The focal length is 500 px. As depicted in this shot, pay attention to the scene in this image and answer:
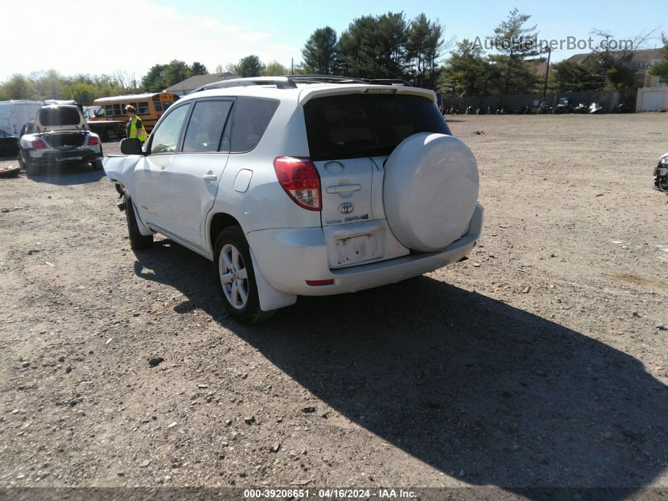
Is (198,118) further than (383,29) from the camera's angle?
No

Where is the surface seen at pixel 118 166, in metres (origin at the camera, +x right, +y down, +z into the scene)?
(-2.70, -1.06, 6.33)

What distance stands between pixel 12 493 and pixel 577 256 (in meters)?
5.54

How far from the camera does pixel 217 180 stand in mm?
4070

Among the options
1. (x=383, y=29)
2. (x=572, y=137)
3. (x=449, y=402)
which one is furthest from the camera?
(x=383, y=29)

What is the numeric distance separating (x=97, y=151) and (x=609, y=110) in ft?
164

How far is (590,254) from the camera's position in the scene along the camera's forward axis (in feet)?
18.9

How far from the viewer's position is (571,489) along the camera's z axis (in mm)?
2375

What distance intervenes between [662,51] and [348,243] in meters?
75.5

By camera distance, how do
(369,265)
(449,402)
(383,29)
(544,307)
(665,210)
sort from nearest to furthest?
(449,402) → (369,265) → (544,307) → (665,210) → (383,29)

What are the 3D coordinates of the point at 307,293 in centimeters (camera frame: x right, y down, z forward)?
(-19, 31, 359)

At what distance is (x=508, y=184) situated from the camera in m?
10.3

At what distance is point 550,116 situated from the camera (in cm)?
4569

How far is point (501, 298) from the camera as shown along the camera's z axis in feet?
15.3

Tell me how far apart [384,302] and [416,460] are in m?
2.06

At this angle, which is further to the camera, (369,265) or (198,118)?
(198,118)

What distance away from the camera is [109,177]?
6656 mm

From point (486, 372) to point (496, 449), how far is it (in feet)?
2.60

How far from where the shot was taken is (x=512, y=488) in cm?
240

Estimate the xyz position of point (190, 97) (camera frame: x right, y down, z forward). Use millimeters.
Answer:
(-1450, -1548, 5094)

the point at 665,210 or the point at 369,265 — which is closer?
the point at 369,265

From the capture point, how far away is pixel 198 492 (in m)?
2.42

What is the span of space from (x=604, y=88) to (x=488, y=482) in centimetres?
6845
